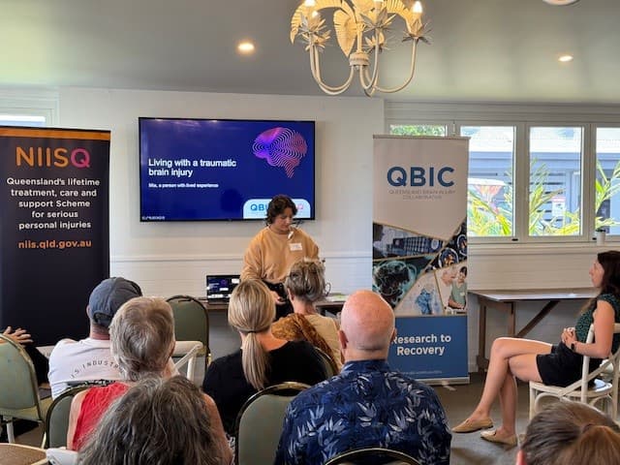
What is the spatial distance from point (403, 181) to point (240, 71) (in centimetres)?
160

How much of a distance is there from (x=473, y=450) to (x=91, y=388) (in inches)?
104

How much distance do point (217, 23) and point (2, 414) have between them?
2.51 meters

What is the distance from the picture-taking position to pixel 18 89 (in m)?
4.92

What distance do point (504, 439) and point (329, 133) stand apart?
3011mm

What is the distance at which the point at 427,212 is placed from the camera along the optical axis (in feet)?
15.5

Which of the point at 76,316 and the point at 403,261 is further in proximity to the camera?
the point at 403,261

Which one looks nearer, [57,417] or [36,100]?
[57,417]

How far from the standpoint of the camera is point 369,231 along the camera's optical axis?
211 inches

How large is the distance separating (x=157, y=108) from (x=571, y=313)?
4544mm

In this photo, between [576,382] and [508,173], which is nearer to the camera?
[576,382]

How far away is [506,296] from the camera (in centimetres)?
492

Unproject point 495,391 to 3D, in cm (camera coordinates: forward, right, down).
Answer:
(355, 118, 101)

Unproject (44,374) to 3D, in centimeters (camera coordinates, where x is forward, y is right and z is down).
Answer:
(330, -157, 84)

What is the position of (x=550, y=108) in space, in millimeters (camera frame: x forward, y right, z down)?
(5750, 2479, -1272)

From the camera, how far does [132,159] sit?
4938 mm

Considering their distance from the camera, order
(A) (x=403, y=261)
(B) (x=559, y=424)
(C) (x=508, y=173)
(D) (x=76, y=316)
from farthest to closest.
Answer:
(C) (x=508, y=173) > (A) (x=403, y=261) > (D) (x=76, y=316) > (B) (x=559, y=424)

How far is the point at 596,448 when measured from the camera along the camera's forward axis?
91cm

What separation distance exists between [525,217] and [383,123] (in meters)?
1.78

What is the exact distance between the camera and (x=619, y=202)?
5.93m

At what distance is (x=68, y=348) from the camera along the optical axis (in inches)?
87.3

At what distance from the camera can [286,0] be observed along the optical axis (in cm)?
305

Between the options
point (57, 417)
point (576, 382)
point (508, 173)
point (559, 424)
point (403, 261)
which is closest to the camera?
point (559, 424)
